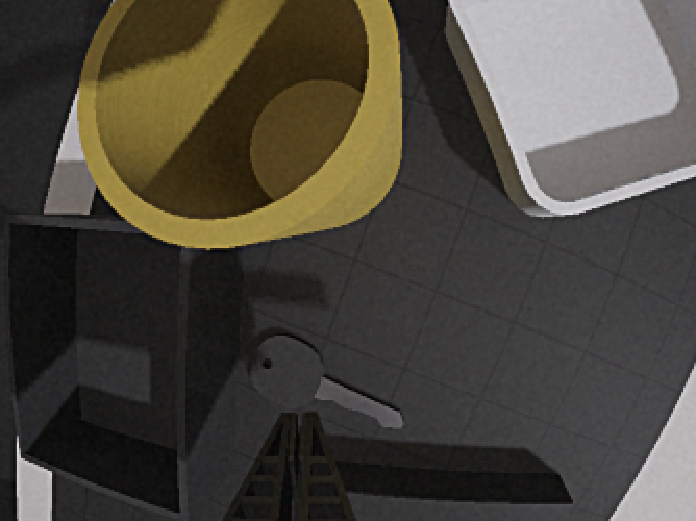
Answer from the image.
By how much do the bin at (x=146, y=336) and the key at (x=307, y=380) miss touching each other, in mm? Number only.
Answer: 6
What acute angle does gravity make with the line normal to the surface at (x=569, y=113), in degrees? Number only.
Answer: 0
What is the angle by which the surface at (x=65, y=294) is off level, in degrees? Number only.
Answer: 88
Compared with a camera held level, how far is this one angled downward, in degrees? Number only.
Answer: 80
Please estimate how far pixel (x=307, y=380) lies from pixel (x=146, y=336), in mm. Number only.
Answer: 64
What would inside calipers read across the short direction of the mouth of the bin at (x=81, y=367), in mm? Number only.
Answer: 71
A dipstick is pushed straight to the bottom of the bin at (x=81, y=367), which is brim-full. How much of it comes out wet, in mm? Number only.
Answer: 37
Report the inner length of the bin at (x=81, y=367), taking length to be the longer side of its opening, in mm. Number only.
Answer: 87
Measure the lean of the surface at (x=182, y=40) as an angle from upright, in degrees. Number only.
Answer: 2
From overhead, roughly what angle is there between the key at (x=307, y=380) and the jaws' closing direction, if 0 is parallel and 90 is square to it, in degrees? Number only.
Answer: 24
